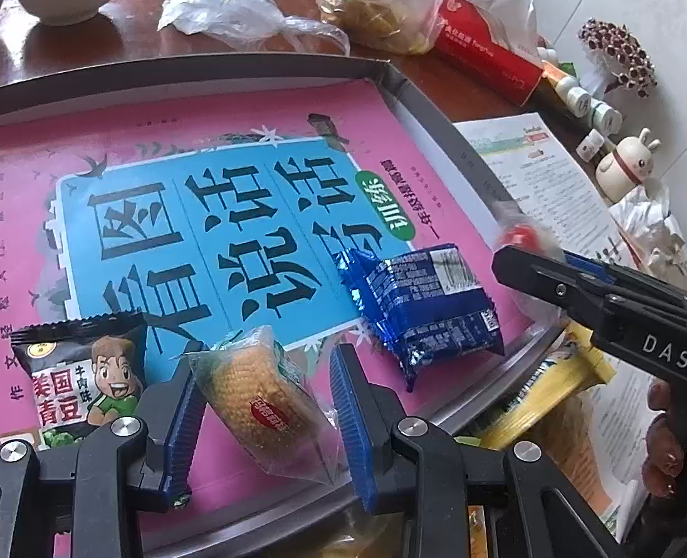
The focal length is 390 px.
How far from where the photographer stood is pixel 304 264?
0.579 feet

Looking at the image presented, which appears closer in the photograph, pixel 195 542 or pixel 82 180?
pixel 195 542

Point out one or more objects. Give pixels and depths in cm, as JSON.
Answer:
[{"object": "yellow cake pack", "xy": [260, 401], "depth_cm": 10.3}]

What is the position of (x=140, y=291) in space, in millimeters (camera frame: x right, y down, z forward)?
(-80, 6, 139)

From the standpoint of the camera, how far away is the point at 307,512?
102mm

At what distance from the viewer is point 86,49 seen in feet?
0.721

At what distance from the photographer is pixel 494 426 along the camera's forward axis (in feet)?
0.494

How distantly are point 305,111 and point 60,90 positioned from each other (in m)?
0.154

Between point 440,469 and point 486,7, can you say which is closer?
point 440,469

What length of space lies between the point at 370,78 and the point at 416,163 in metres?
0.081

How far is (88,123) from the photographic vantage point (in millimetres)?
164

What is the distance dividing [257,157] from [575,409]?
0.722 feet

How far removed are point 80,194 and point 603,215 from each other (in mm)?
489

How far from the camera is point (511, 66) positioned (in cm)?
41.6

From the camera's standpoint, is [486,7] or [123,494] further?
[486,7]

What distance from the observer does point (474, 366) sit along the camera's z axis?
0.176 m

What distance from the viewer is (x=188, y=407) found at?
8.7 centimetres

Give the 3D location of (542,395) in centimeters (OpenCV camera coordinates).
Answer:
(9.0, 5.2, 15.1)
